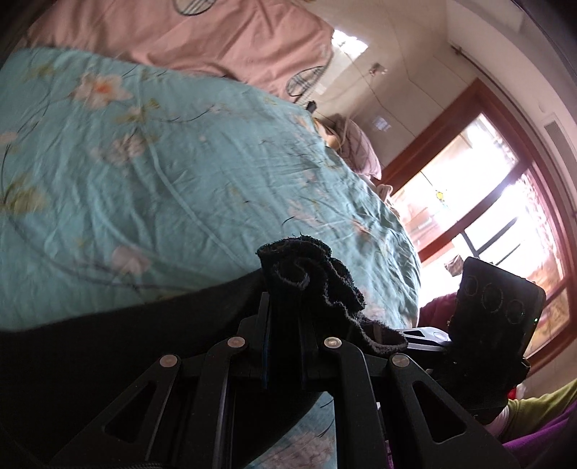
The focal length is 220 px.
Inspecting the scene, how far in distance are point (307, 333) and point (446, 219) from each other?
7.500ft

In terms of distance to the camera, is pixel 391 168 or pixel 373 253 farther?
pixel 391 168

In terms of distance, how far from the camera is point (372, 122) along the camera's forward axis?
158.6 centimetres

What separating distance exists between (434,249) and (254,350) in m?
2.21

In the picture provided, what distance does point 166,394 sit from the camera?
1.87 inches

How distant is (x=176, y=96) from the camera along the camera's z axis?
29.0cm

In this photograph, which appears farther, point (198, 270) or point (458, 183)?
point (458, 183)

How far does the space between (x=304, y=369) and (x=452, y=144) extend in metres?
2.30

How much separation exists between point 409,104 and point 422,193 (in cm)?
87.4

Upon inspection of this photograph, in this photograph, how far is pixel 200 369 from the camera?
65mm

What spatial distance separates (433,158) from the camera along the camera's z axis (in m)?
1.49

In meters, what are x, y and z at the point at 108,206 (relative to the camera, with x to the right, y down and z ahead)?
(-0.157, -0.032, 0.152)

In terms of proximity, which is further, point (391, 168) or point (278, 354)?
point (391, 168)

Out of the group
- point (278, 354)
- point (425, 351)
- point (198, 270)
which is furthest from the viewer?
point (198, 270)

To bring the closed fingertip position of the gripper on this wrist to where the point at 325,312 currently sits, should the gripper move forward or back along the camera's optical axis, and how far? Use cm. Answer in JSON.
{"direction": "back", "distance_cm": 3.7}

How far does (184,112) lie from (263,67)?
14.76 inches

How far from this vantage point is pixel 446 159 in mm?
1556

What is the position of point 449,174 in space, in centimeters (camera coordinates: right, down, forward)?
(156.4, -63.6, 159.3)

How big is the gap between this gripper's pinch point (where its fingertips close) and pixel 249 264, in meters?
0.09

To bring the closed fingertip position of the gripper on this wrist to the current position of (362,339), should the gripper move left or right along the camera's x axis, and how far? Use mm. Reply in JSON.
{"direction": "right", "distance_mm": 36}

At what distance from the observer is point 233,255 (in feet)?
0.67

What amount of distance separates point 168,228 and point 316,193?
0.27 meters

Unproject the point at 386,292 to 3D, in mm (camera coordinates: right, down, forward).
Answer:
(168, 82, 328)

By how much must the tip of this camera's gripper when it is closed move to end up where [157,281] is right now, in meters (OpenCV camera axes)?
(-0.098, -0.005, 0.020)

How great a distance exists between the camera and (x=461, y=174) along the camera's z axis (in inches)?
59.92

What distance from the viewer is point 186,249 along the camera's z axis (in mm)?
180

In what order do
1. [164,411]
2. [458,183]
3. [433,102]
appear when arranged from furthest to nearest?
[458,183] → [433,102] → [164,411]
